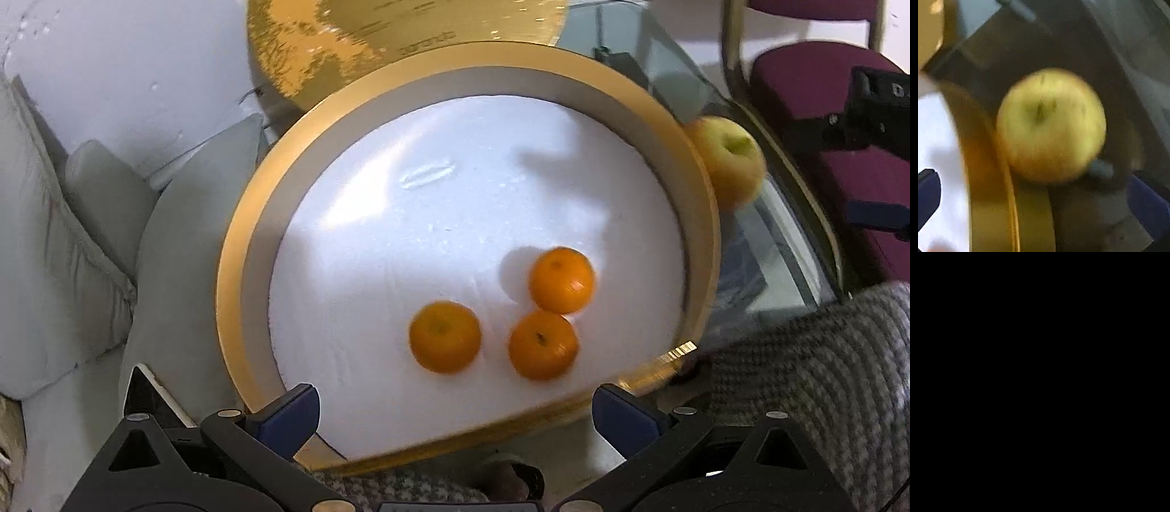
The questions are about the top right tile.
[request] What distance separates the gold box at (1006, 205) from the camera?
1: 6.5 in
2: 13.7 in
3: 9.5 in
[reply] 3
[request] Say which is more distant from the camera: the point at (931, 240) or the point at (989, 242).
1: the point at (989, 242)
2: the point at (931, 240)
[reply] 2
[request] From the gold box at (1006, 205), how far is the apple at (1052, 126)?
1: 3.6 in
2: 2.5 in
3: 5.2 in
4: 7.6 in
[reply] 2
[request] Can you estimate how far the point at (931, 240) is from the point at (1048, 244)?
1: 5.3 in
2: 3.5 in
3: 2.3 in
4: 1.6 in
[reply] 1
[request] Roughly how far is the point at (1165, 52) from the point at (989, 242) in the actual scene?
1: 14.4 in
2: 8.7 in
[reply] 2
